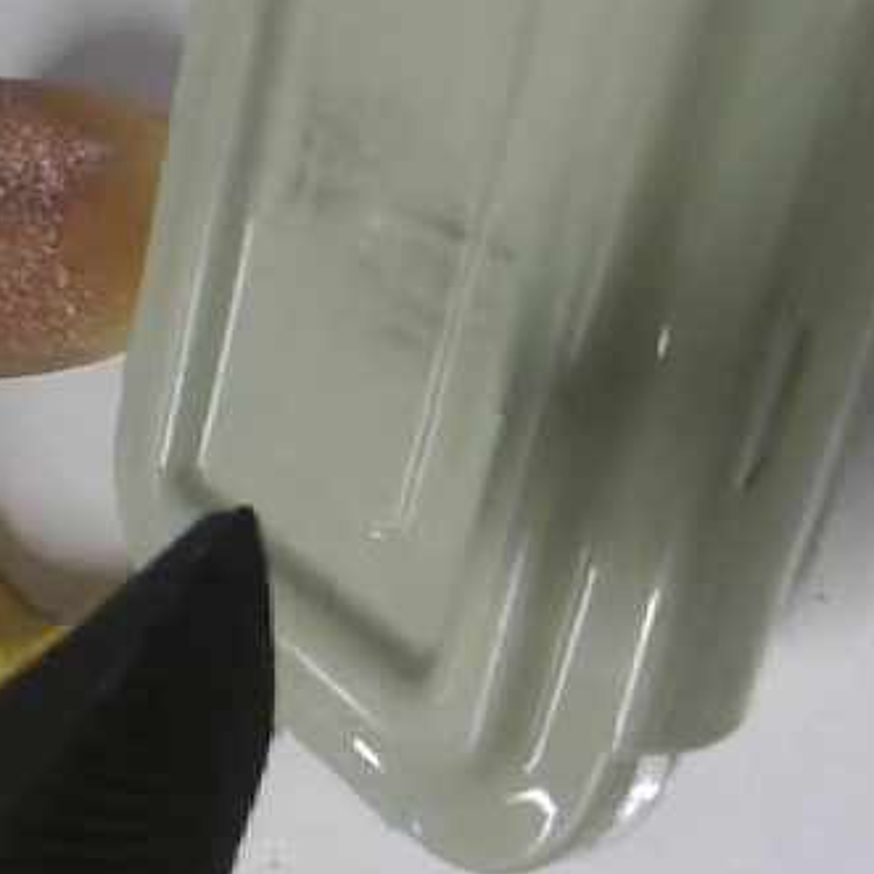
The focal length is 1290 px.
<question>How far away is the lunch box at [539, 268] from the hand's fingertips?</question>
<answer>roughly 0.041 metres</answer>
